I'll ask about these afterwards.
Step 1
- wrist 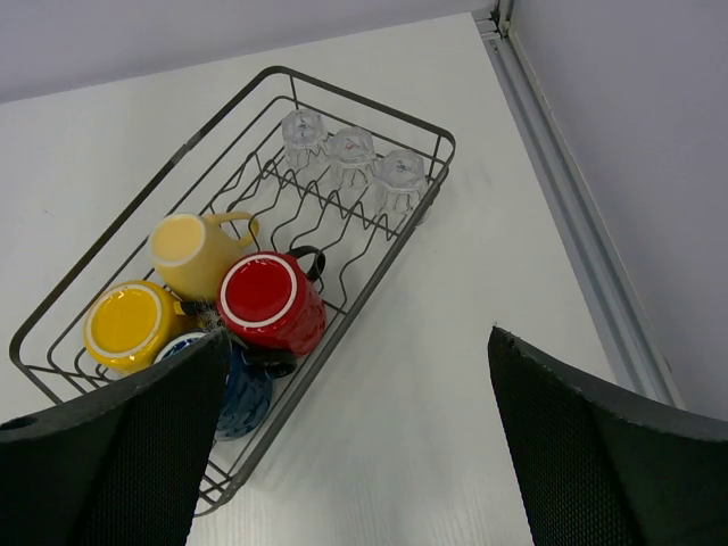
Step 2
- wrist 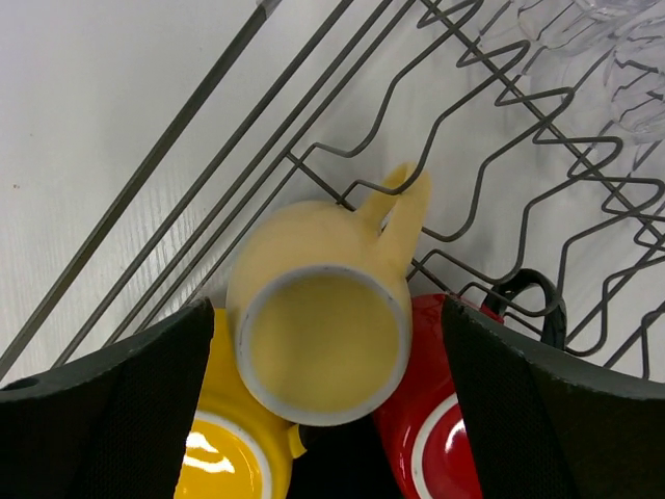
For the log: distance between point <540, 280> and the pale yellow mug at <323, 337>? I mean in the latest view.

133 millimeters or so.

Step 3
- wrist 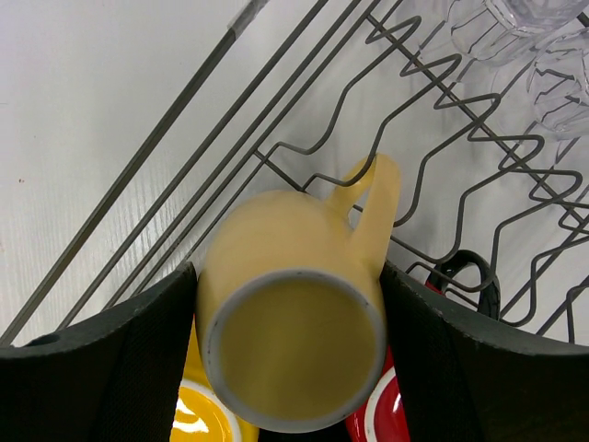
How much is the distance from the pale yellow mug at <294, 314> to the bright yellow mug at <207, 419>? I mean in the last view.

Somewhere around 81 millimeters.

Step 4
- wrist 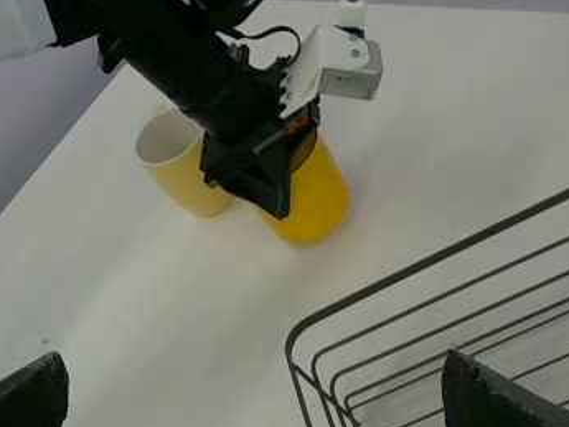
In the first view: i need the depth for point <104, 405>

The camera is 84 millimeters from point <104, 405>.

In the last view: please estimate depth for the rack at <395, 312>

Estimated at 550 millimeters.

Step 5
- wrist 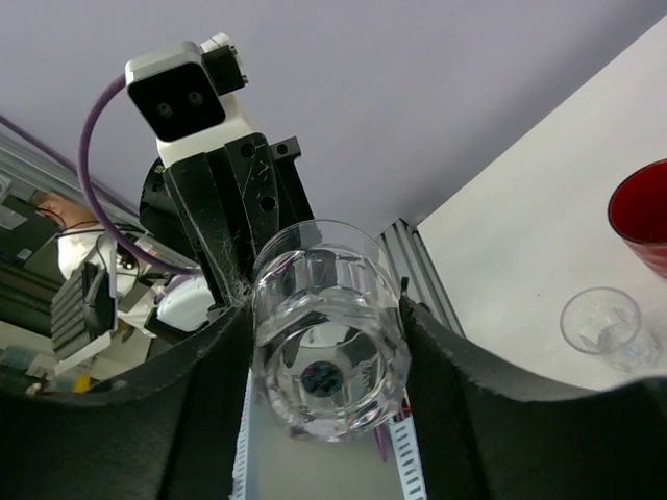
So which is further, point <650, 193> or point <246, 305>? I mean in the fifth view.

I'd go with point <650, 193>.

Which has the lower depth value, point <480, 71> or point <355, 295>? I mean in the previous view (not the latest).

It looks like point <355, 295> is nearer.

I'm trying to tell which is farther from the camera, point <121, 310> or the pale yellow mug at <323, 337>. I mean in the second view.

Point <121, 310>.

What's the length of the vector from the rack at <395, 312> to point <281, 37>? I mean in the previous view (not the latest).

Best guess: 454 millimeters.

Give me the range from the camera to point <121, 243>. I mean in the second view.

Maybe 243 millimeters.

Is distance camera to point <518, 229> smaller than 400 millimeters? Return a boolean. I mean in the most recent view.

false

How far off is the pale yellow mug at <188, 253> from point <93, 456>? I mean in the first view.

approx 342 millimeters

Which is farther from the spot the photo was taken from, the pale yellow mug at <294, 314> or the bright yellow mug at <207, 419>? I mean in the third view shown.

That's the bright yellow mug.

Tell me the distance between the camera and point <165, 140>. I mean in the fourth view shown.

That's 686 millimeters.

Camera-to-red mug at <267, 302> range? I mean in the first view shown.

Around 385 millimeters.

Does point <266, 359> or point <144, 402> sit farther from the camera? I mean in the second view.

Point <266, 359>, I'd say.

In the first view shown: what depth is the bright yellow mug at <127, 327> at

That's 389 millimeters.

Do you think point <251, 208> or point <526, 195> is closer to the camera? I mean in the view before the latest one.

It looks like point <526, 195> is nearer.

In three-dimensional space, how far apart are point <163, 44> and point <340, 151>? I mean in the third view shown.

Just about 137 millimeters.

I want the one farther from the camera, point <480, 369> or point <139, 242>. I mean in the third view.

Point <139, 242> is the more distant one.

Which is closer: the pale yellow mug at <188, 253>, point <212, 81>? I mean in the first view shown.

The pale yellow mug at <188, 253> is closer to the camera.

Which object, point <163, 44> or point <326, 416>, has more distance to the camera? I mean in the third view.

Point <163, 44>, by depth.

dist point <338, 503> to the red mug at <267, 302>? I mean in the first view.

200 millimeters

